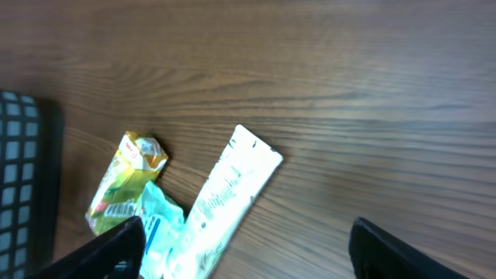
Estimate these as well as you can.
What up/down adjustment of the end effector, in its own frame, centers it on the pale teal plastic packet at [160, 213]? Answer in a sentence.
The up/down move of the end effector in its own frame that lines it up with the pale teal plastic packet at [160, 213] is 13.8 cm down.
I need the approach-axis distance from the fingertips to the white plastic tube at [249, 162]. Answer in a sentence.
The along-axis distance from the fingertips to the white plastic tube at [249, 162] works out to 14.9 cm.
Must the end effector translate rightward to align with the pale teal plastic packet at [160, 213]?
no
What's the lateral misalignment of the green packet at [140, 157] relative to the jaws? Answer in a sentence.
For the fingers to line up with the green packet at [140, 157], the hand should shift 12.3 cm to the left.
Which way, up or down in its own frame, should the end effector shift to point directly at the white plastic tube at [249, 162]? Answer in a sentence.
In the gripper's frame, pointing straight at the white plastic tube at [249, 162] requires the gripper to move down.
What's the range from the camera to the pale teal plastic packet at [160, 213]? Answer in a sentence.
Measured from the camera, the pale teal plastic packet at [160, 213] is 30.4 cm away.
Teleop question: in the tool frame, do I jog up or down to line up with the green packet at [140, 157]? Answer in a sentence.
For pointing at the green packet at [140, 157], the required vertical shift in the tool frame is down.
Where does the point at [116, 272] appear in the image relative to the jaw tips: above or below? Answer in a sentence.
In the image, the point at [116, 272] is below the jaw tips.
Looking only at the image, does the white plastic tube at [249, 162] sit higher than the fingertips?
Yes.
